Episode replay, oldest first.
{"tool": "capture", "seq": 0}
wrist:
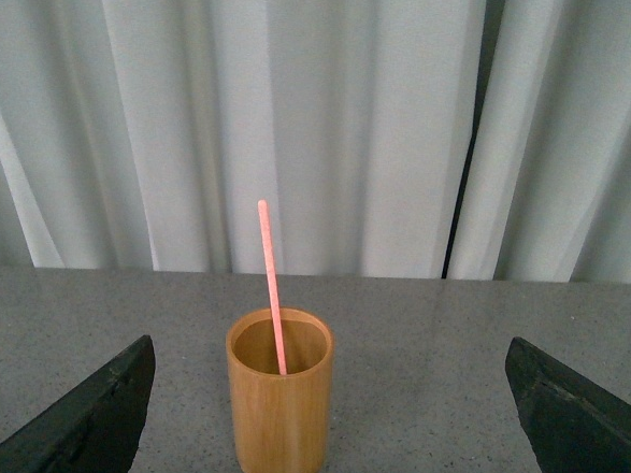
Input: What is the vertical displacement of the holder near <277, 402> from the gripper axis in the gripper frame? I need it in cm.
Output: 17.3 cm down.
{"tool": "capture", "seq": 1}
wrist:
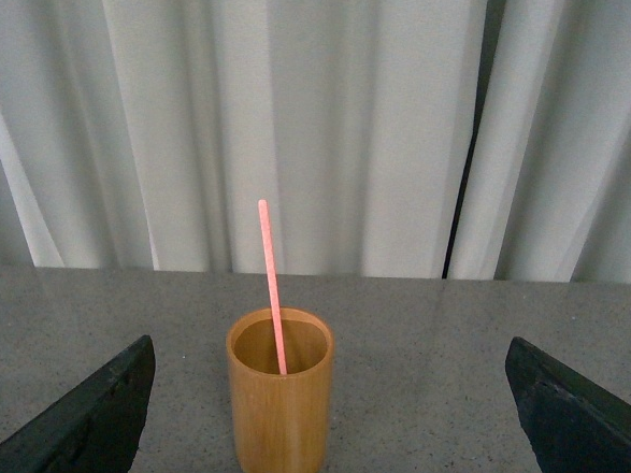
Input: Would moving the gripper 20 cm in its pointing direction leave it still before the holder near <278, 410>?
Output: No.
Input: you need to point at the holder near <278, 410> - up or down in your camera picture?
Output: Down.
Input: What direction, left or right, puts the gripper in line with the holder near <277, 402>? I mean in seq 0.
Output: Left.
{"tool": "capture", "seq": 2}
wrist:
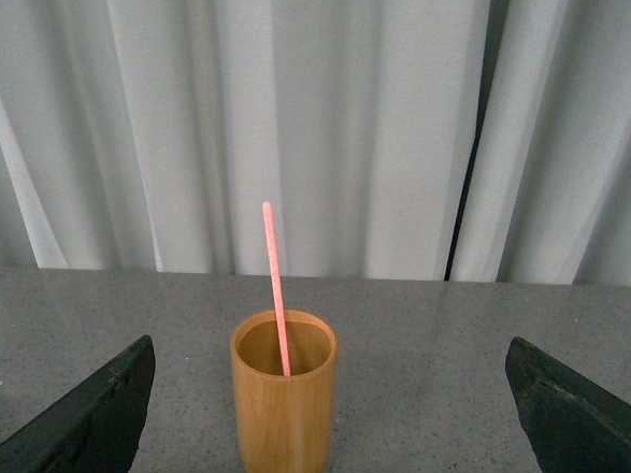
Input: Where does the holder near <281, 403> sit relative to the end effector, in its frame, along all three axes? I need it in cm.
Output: 1.2 cm left, 17.4 cm down and 13.2 cm forward.
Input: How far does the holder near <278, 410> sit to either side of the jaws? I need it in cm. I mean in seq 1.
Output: 1.5 cm left.
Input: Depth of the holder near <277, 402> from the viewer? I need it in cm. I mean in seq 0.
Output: 30.1 cm.
